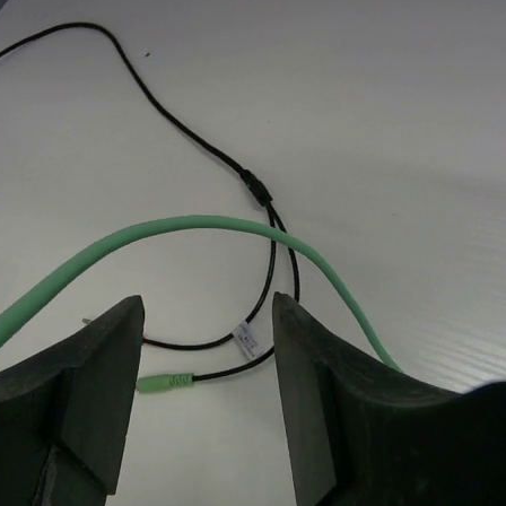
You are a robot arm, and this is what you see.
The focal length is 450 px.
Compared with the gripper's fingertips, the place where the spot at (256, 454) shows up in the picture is lower.
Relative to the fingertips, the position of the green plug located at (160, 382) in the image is lower.
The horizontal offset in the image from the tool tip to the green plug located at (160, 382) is 1.1 in left.
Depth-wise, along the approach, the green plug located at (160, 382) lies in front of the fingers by 0.8 in.
